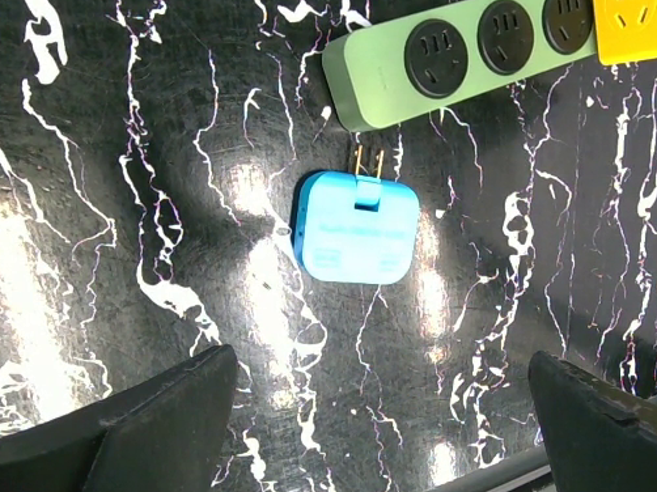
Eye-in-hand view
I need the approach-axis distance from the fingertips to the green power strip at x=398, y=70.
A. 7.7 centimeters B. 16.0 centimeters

B

